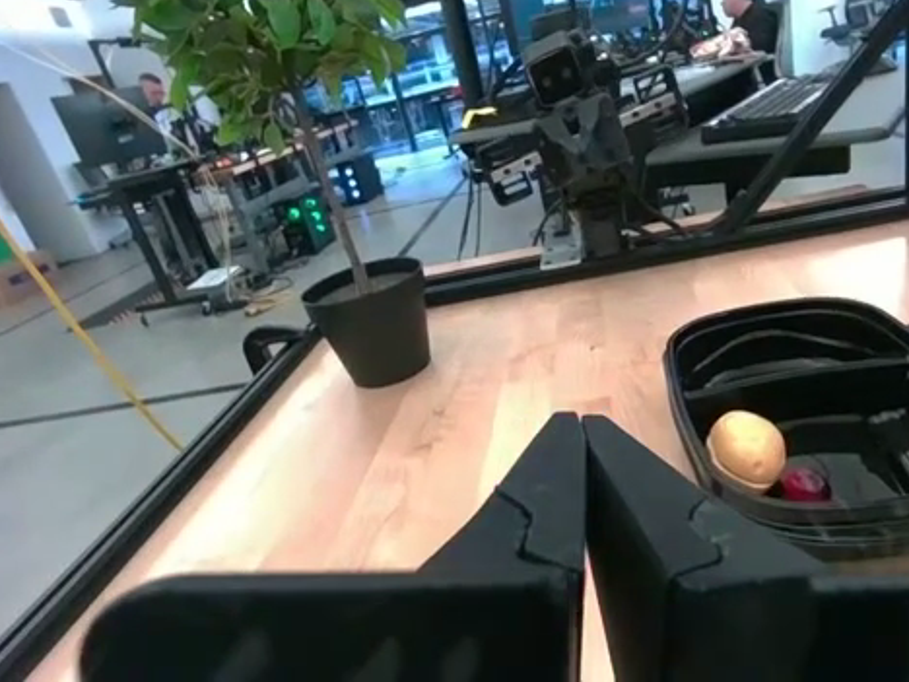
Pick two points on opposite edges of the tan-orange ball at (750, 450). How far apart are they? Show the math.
True span ≈ 4.2 cm
Opposite edges: (712, 431), (783, 467)
Apparent span = √((783 - 712)² + (467 - 431)²) = 80 px
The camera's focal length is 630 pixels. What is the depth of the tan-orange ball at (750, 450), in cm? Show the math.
Depth = focal length × true span / apparent span = 630 × 4.2 / 80 = 33.1 cm
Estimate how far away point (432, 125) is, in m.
5.336
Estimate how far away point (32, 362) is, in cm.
411.3
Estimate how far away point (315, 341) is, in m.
0.762
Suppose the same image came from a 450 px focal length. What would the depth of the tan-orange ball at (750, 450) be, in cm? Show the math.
Depth = focal length × true span / apparent span = 450 × 4.2 / 80 = 23.6 cm
